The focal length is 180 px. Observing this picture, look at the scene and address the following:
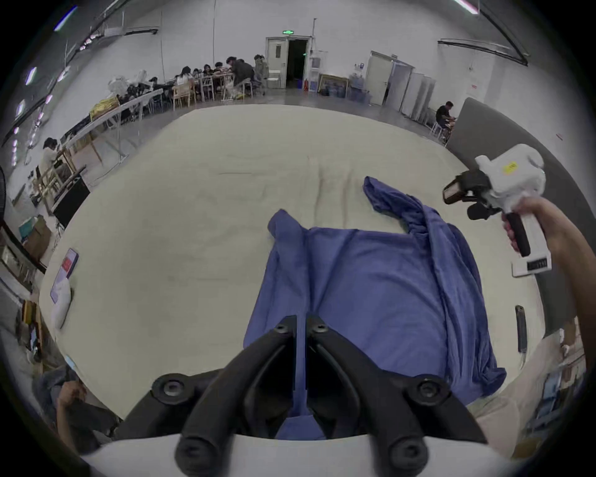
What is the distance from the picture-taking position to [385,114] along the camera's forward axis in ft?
12.92

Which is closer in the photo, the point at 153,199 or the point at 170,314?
the point at 170,314

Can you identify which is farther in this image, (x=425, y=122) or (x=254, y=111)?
(x=425, y=122)

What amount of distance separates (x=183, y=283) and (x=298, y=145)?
0.51 metres

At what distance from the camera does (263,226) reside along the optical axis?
307mm

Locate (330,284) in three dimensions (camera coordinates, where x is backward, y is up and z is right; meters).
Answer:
(-0.252, -0.067, 0.047)

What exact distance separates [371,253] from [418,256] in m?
0.11

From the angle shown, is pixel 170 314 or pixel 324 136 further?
pixel 324 136

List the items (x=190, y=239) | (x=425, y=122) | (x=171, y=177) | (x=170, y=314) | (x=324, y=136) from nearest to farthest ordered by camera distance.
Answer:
1. (x=170, y=314)
2. (x=190, y=239)
3. (x=171, y=177)
4. (x=324, y=136)
5. (x=425, y=122)

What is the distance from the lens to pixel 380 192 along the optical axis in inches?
14.40

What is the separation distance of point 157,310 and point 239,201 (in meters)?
0.25

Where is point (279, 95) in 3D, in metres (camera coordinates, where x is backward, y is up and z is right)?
(-3.874, 4.032, -0.526)

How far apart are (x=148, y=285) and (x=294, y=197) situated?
32.0cm

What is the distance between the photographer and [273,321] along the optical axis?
0.694 ft

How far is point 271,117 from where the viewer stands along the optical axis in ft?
2.40

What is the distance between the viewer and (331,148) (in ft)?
1.75

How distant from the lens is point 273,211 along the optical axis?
329mm

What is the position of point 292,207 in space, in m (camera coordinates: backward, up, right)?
(-0.341, 0.061, -0.012)

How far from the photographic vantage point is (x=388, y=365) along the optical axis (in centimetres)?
17.8

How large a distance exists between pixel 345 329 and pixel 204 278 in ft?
0.70

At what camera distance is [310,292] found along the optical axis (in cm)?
24.1

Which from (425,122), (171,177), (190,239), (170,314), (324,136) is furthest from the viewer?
(425,122)

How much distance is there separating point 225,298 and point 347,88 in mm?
6540
